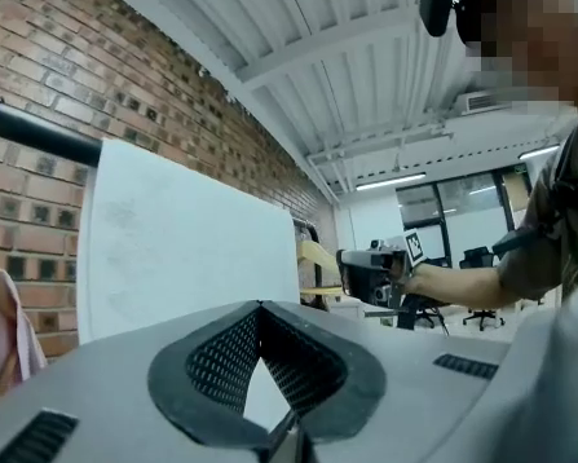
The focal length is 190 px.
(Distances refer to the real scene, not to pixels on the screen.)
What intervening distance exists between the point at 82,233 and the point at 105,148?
0.073 m

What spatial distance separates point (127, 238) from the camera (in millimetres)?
125

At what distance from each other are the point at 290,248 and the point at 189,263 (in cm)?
28.5

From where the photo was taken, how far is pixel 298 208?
1961 millimetres

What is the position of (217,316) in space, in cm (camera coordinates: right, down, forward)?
(-3.4, 4.3, 9.1)

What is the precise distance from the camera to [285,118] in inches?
78.08

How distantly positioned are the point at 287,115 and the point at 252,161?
1.136 meters

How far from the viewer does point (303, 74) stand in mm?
1404

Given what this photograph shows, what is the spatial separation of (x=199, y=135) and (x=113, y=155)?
2.543 feet

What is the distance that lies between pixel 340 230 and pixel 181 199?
4.156 m

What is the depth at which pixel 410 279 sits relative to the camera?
1.144ft

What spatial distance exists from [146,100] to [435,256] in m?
5.099

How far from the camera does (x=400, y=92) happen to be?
5.535 feet

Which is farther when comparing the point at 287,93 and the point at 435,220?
the point at 435,220

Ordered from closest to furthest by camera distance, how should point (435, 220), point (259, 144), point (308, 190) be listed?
point (259, 144) → point (308, 190) → point (435, 220)

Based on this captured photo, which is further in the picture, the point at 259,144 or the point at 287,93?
the point at 287,93

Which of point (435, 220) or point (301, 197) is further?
point (435, 220)

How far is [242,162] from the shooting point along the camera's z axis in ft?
3.514

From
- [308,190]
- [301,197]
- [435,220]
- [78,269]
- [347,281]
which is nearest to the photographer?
[78,269]

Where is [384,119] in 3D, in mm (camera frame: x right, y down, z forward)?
(1253, -1363, 2155)

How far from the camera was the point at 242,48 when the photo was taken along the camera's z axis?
1063 millimetres

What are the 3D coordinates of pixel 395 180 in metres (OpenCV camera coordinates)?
(1.901, -0.859, 3.260)

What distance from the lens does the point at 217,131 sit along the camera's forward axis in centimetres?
87.6
